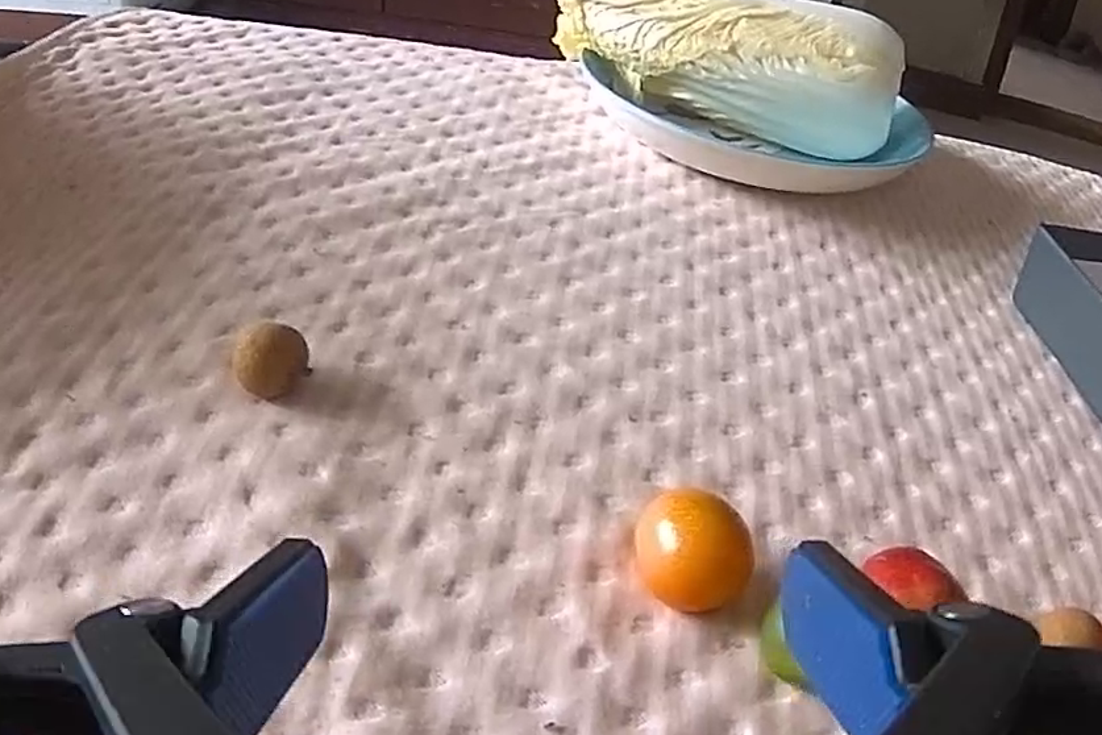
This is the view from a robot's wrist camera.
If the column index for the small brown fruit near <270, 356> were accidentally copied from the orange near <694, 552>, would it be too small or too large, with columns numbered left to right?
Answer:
too large
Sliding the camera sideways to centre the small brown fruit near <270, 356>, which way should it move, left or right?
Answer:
left
